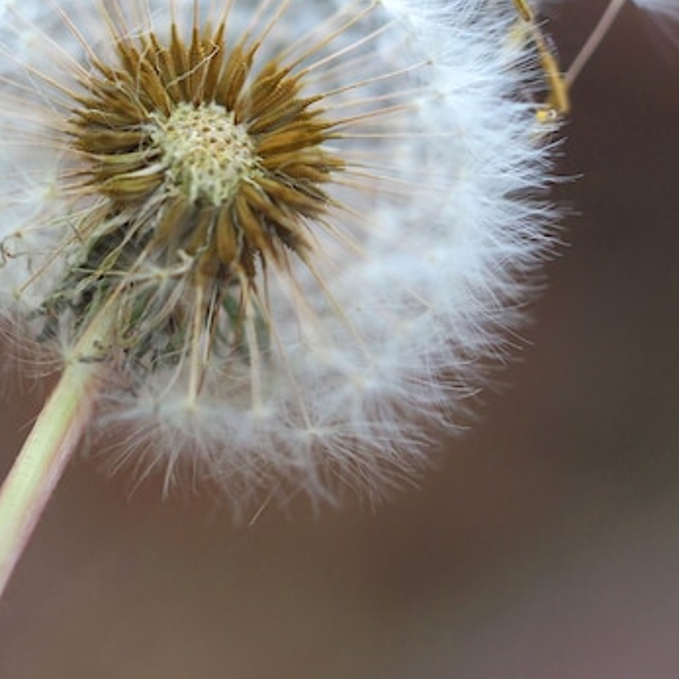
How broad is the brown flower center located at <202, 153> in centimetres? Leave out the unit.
1.5
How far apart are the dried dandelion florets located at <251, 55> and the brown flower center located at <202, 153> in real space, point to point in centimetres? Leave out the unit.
0.7
